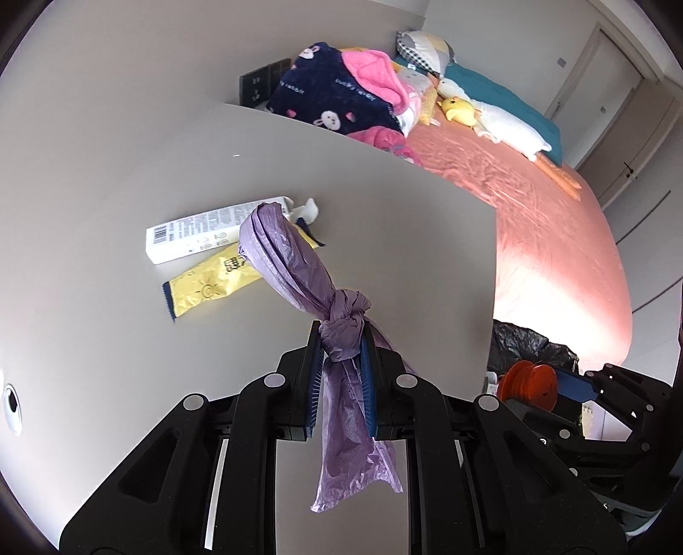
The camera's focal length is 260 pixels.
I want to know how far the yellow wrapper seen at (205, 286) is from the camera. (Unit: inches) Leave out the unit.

7.4

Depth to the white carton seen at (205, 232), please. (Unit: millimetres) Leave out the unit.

203

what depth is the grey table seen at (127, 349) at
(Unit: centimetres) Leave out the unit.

16.2

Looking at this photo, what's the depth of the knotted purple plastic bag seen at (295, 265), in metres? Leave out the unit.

0.100

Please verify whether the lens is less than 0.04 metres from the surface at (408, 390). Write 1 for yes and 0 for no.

0

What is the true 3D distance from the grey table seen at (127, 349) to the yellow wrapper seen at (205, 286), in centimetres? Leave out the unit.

9.7

